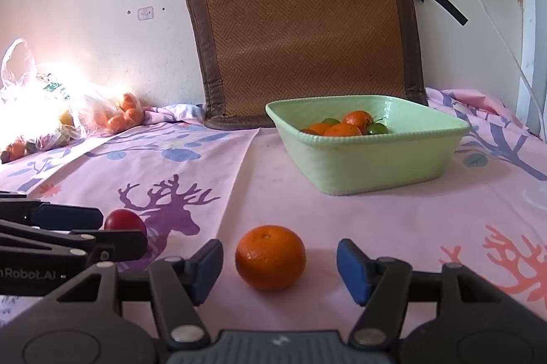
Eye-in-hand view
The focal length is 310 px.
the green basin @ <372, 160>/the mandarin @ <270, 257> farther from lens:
The green basin
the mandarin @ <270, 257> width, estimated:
3.7 cm
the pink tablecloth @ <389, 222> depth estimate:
20.7 cm
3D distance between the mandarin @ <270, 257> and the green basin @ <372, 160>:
11.8 cm
